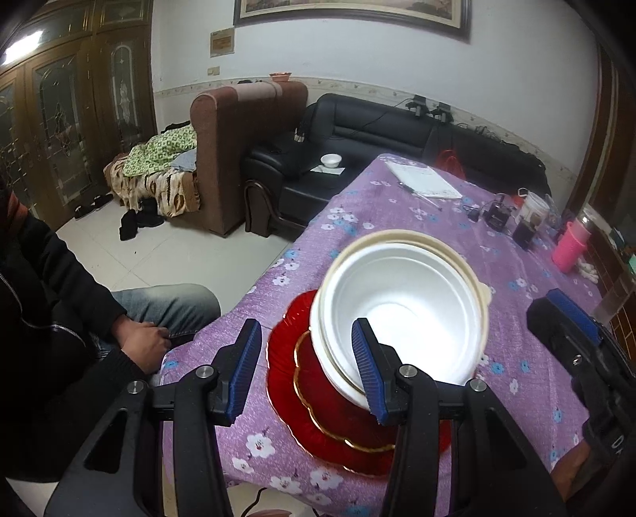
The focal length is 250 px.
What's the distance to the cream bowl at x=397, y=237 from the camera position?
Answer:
Roughly 20.4 centimetres.
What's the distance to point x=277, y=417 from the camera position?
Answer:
Roughly 18.5 centimetres.
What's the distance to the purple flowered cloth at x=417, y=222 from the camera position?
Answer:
Roughly 44.6 centimetres.
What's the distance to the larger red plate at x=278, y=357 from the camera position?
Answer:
Roughly 20.7 centimetres.
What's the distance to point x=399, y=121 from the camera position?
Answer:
Roughly 132.2 centimetres.
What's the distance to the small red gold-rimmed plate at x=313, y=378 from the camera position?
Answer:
Roughly 19.9 centimetres.
